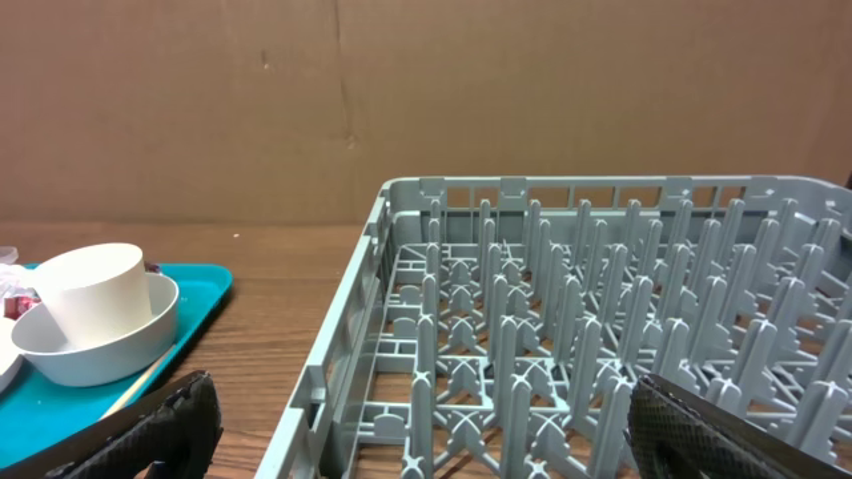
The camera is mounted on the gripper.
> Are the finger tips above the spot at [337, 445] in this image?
Yes.
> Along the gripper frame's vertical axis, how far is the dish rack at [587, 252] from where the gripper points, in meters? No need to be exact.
Go 0.14 m down.
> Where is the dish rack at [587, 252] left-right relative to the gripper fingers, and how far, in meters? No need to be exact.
Maybe 0.18 m to the right.
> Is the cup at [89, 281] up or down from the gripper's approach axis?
Shift down.
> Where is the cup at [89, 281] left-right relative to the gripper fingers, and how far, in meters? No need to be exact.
Maybe 0.26 m to the left.
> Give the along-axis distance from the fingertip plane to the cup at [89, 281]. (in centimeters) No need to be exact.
21 cm ahead.
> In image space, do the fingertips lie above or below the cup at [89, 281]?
In the 2D image, the fingertips are below the cup at [89, 281].
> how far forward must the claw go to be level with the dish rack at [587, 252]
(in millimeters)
Roughly 357 mm ahead of the tips.
